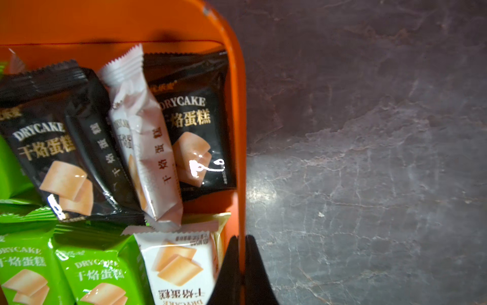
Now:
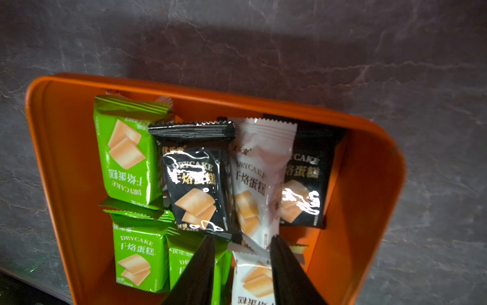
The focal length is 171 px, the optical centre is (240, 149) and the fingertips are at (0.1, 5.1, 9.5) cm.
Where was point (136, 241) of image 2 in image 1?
[18, 252]
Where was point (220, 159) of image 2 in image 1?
[70, 113]
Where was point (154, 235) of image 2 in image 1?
[38, 239]
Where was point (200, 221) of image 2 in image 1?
[82, 205]
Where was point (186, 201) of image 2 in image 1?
[53, 182]
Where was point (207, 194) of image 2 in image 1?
[73, 165]
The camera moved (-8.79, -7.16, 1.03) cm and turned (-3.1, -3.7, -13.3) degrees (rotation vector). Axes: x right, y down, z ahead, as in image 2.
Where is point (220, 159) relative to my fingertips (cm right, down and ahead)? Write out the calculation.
In image 1: (70, 113)
Lens distortion: small
Corrected for the turn = (70, 113) rotated by (3.1, 3.7, 13.3) degrees = (101, 70)
Shift in x = 101 − 220 = -119 px
Pixels from centre = 101 − 240 = -139 px
Depth = (focal length × move right − pixels from centre × move ahead) ÷ shift = (171 × (-8.79) − (-139) × 1.03) ÷ (-119) = (-1503.09 − (-143.17)) ÷ (-119) = -1359.92 ÷ (-119) = 11.4 cm
Right of the camera = (x − centre x) × depth ÷ focal length = (220 − 240) × 11.4 ÷ 171 = -1.3 cm
Down from the camera = (y − centre y) × depth ÷ focal length = (159 − 149) × 11.4 ÷ 171 = 0.7 cm
Offset = (right, down, depth) − fingertips = (-1.3, 0.7, 11.4) − (0.1, 5.1, 9.5) = (-1.4, -4.4, 1.9) cm
Between the fingers? no
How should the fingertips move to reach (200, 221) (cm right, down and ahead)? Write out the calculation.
In image 1: (82, 205)
Lens distortion: small
Corrected for the turn = (82, 205) rotated by (3.1, 3.7, 13.3) degrees = (96, 158)
Shift in x = 96 − 200 = -104 px
Pixels from centre = 96 − 240 = -144 px
Depth = (focal length × move right − pixels from centre × move ahead) ÷ shift = (171 × (-8.79) − (-144) × 1.03) ÷ (-104) = (-1503.09 − (-148.32)) ÷ (-104) = -1354.77 ÷ (-104) = 13.0 cm
Right of the camera ≈ -3.1 cm
Down from the camera ≈ 5.1 cm
Offset = (right, down, depth) − fingertips = (-3.1, 5.1, 13.0) − (0.1, 5.1, 9.5) = (-3.2, 0.0, 3.5) cm
Between the fingers? no
